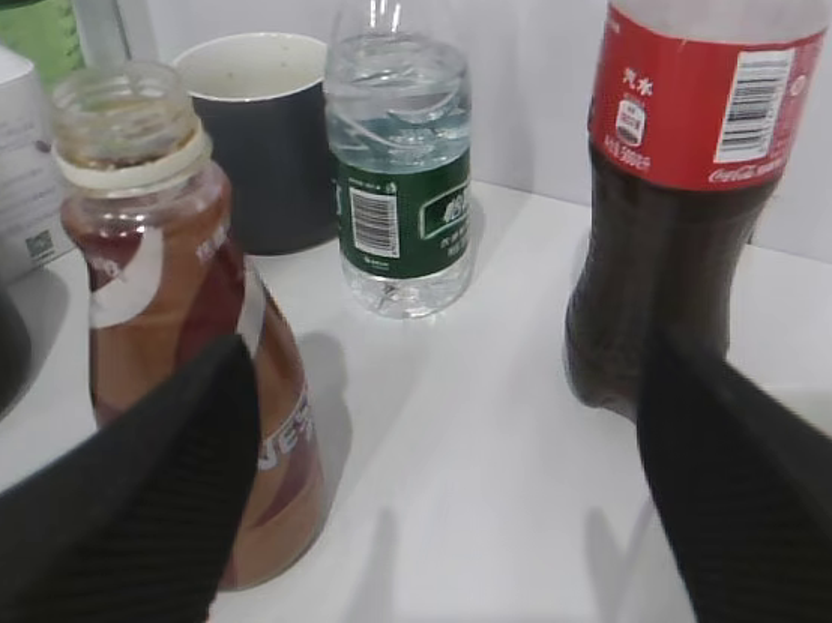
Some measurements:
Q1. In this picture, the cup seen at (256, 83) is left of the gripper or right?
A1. left

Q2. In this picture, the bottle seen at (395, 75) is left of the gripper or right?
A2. left

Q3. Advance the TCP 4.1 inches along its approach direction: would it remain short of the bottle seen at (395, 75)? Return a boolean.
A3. True

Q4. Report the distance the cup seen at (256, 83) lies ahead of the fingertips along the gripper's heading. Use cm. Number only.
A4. 28

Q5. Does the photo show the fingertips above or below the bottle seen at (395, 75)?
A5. Below

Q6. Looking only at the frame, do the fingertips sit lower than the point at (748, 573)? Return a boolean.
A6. False

